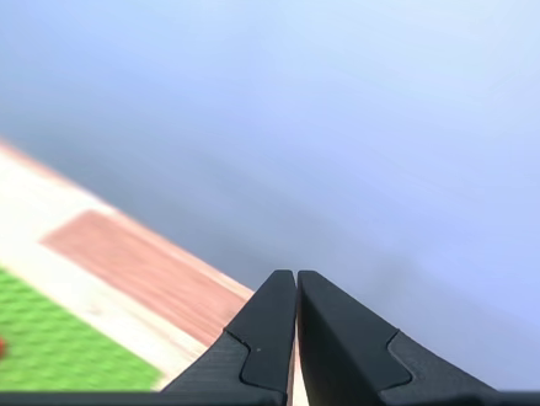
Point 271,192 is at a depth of 1101 millimeters.
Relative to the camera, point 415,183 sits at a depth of 949 millimeters.
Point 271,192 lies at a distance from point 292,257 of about 175 millimeters.
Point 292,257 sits 1166 millimeters from the camera.
